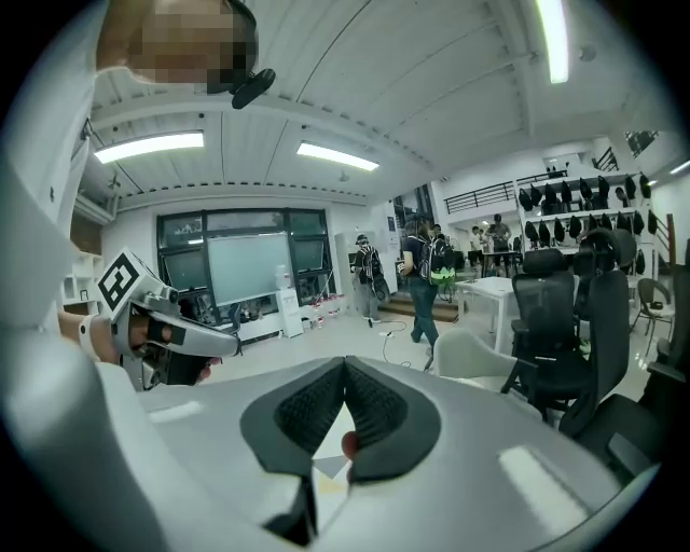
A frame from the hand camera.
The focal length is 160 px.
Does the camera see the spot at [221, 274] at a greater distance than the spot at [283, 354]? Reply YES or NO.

YES

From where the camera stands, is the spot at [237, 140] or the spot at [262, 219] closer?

The spot at [237, 140].

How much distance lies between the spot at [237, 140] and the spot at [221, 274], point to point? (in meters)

I get 2.24 m.

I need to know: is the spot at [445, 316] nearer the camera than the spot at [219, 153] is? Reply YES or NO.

NO

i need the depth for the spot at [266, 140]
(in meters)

1.61 m from the camera.

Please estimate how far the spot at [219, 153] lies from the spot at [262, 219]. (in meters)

Looks like 1.60 m.

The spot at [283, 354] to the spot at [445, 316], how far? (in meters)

About 2.63 m apart.

